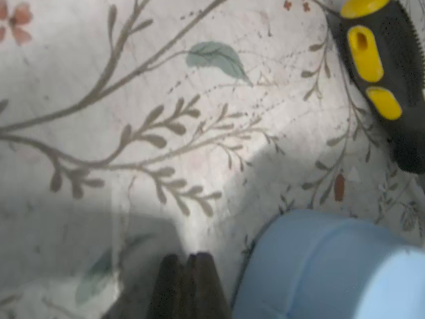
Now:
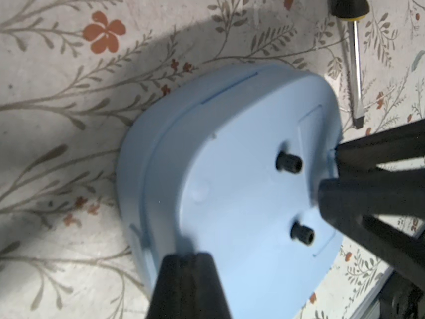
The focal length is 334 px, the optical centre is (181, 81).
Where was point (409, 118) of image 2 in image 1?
out of view
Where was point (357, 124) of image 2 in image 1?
out of view
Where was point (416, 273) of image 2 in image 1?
moved
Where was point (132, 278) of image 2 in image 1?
out of view
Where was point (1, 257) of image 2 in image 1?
out of view
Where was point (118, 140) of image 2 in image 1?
out of view
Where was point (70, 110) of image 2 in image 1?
out of view
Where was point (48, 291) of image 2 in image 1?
out of view
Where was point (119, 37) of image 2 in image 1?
out of view
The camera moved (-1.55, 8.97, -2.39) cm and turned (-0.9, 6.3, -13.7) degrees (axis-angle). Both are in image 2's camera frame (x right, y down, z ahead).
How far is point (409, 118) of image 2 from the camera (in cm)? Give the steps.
Match in image 1: out of view, so can't triangulate
Estimated depth ≈ 27.4 cm
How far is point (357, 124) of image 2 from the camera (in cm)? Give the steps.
Match in image 1: out of view, so can't triangulate
Estimated depth ≈ 21.8 cm
